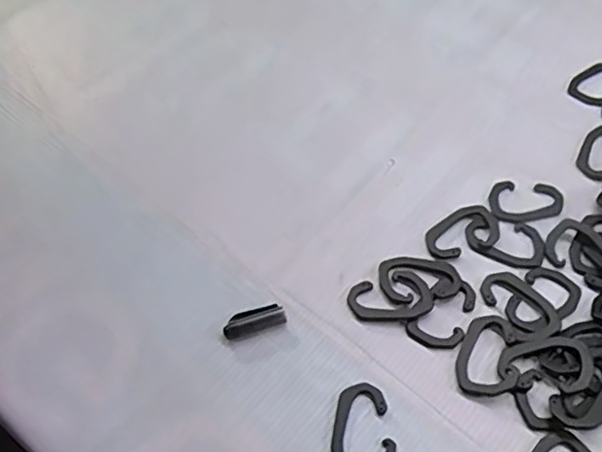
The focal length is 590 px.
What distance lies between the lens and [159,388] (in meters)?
0.353

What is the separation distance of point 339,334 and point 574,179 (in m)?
0.219

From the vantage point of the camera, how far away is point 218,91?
50.8 centimetres

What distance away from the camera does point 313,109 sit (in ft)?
1.623

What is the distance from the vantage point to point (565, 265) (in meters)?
0.397

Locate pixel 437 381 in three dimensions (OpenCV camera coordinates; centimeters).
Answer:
(8.2, 9.4, 35.2)

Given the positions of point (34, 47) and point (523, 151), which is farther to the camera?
point (34, 47)

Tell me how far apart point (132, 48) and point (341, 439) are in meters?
0.406

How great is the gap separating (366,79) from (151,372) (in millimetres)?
305

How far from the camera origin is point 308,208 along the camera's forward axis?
431 mm

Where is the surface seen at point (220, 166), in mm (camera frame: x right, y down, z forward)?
(-63, -46, 457)

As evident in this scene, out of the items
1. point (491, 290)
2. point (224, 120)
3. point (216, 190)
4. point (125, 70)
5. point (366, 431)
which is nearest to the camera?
point (366, 431)

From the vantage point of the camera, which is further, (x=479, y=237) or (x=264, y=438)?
(x=479, y=237)

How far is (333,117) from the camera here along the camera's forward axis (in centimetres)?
48.7

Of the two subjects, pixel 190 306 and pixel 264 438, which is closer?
pixel 264 438

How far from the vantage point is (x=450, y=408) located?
13.55 inches

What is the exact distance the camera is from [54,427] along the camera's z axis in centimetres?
34.4

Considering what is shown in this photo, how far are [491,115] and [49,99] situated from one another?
389mm

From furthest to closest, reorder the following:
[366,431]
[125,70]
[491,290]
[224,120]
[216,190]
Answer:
[125,70]
[224,120]
[216,190]
[491,290]
[366,431]

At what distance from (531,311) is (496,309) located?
0.073 ft

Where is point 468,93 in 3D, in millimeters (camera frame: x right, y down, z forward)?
(142, -113, 497)

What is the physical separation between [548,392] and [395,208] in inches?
6.26

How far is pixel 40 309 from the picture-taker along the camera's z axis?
1.279 feet
